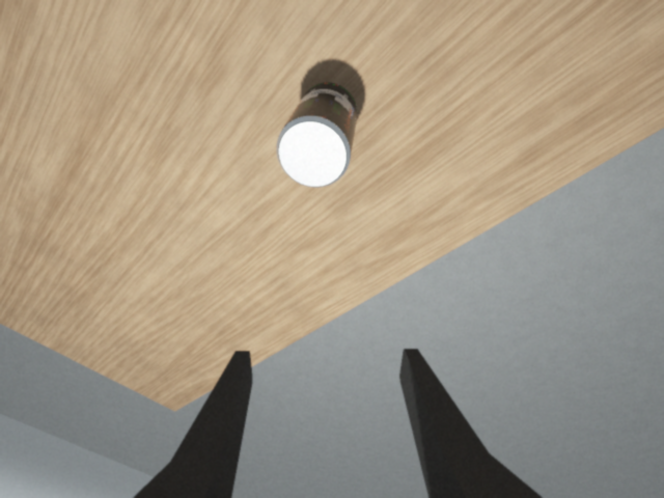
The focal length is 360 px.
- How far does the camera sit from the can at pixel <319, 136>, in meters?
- 0.30 m
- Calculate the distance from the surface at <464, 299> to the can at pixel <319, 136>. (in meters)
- 1.68 m
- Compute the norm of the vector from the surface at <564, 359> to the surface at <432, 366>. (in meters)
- 0.72 m
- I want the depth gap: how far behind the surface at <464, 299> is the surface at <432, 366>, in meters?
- 0.37 m
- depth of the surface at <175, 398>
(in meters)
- 0.86 m
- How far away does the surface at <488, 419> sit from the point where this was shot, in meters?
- 2.46 m
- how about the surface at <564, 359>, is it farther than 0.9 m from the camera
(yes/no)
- yes
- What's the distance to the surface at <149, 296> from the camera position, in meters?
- 0.64 m
